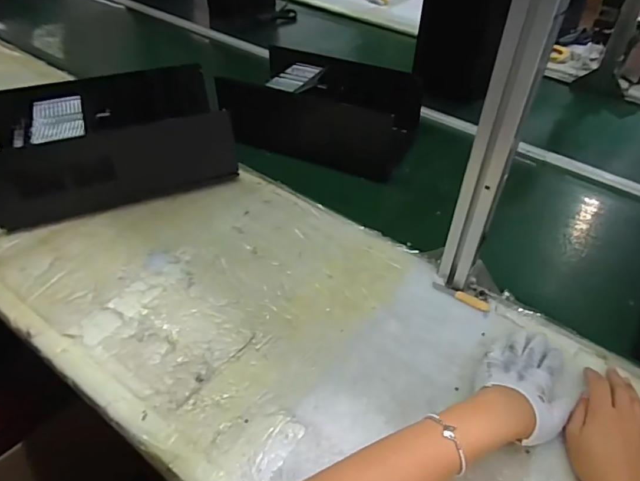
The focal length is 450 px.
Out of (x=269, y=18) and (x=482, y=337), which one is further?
(x=269, y=18)

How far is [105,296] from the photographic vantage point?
61.5cm

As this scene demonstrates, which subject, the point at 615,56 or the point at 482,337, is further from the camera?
the point at 615,56

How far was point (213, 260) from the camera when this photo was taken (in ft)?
2.18

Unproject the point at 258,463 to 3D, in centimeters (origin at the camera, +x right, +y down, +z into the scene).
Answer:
(-6.0, 22.3, 45.5)

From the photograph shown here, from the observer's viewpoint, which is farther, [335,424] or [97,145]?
[97,145]

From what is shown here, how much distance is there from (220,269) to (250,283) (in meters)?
0.05

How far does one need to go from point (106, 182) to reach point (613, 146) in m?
1.20

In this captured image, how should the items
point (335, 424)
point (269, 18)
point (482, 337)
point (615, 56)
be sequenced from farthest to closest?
point (269, 18)
point (615, 56)
point (482, 337)
point (335, 424)

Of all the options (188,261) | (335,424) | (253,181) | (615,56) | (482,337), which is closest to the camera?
(335,424)

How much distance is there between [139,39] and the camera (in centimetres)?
185.0

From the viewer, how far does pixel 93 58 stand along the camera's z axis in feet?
6.22

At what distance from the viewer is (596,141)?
1.17 m

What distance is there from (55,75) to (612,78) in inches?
53.61

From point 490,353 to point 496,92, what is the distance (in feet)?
0.97

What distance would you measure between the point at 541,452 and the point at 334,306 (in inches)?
11.60

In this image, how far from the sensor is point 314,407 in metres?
0.50

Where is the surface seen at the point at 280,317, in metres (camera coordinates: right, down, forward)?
(-0.050, 0.101, 0.589)

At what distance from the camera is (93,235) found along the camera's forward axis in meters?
0.70

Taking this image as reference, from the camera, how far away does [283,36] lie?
1510 mm

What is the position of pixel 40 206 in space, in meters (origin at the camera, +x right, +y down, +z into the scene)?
(-0.398, -0.048, 0.684)

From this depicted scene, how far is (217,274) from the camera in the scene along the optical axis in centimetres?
64.4

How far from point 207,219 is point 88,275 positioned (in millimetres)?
183
